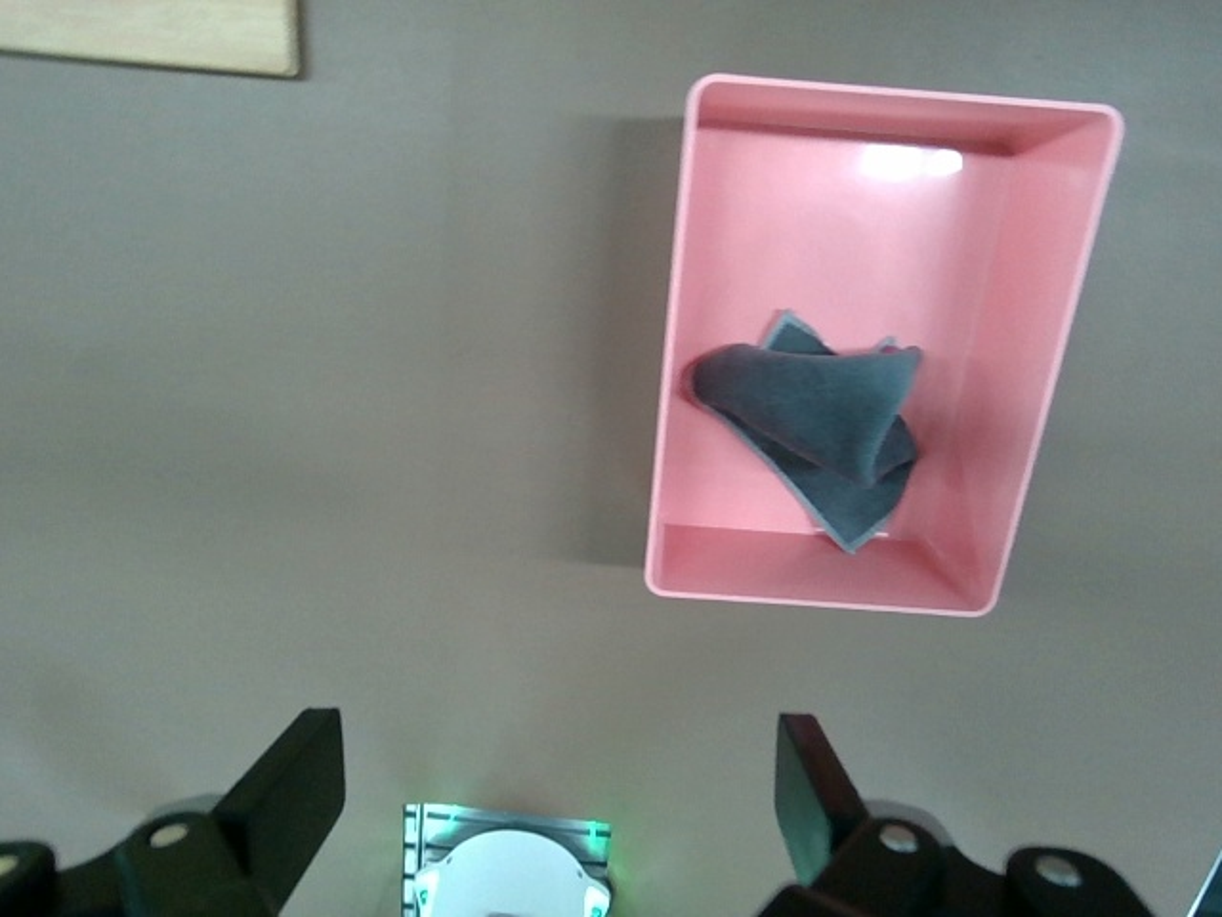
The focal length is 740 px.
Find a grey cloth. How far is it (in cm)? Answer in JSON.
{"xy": [816, 411], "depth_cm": 49.4}
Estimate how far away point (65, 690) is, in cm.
65.2
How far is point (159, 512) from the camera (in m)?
0.596
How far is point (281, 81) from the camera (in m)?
0.494
